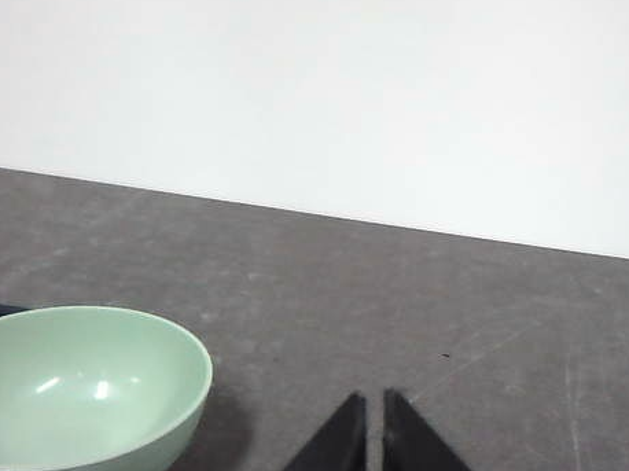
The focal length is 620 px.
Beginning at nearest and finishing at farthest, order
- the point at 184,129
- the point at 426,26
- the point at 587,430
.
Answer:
the point at 587,430 → the point at 426,26 → the point at 184,129

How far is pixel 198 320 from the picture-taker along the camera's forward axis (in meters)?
0.48

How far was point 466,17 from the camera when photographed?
2.170ft

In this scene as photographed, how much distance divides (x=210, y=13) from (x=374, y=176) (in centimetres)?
24.9

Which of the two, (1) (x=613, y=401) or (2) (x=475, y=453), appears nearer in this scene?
(2) (x=475, y=453)

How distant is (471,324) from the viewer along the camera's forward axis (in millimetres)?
522

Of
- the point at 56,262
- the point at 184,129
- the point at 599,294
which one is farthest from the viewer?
the point at 184,129

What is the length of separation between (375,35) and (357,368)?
1.294 ft

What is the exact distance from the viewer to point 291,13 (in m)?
0.68

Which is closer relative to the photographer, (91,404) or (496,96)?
(91,404)

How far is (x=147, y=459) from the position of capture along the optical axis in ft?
0.91

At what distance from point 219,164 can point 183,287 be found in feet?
0.83

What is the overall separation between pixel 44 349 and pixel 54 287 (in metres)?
0.15

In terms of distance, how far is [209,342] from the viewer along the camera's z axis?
1.488 ft

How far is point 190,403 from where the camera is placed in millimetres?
329

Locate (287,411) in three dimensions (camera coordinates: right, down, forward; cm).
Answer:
(-1.7, 11.0, 38.7)

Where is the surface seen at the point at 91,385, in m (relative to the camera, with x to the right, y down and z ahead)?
(-0.129, 0.088, 0.375)

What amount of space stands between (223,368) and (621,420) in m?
0.28

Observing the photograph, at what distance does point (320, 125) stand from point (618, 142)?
1.114 feet

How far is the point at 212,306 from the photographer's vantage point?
0.50 metres

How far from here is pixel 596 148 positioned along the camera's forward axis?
0.69m

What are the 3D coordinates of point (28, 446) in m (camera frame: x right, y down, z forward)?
(-0.151, 0.112, 0.341)

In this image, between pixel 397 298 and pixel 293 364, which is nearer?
pixel 293 364
